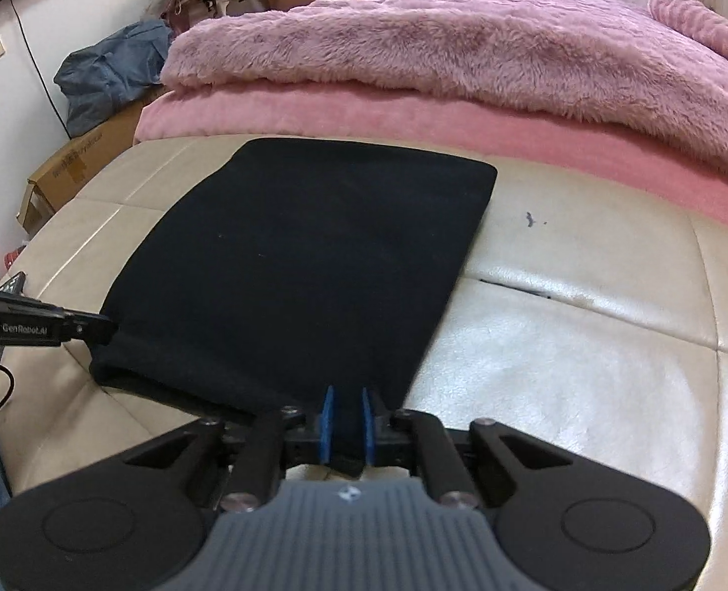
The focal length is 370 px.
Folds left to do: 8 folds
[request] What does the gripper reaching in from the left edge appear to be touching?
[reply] It appears to be touching the left edge of a folded black cloth.
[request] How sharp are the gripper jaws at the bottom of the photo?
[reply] The jaws at the bottom look slightly blurry and out of focus.
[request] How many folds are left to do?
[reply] 8 folds
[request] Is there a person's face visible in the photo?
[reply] No, there isn't.
[request] Work out how far the blanket @ 455,58 is from pixel 222,295.
[reply] roughly 33.7cm
